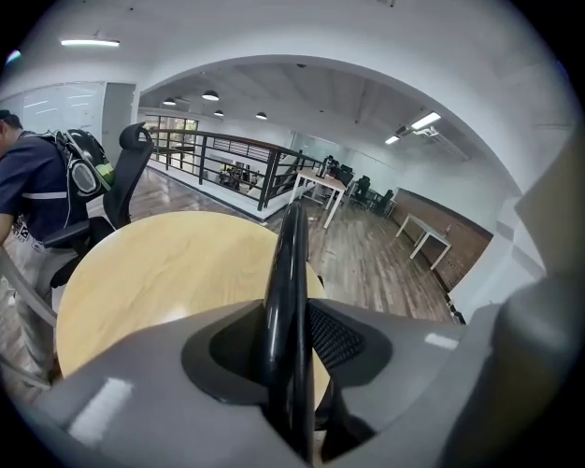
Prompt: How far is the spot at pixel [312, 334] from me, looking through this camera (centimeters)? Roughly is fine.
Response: 9

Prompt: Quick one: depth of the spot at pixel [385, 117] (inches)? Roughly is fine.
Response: 139

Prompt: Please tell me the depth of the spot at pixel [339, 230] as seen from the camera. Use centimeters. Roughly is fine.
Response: 255

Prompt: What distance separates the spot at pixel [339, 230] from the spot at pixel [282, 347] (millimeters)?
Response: 2624

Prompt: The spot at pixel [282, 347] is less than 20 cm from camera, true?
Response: yes

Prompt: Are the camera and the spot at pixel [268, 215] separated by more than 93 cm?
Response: yes

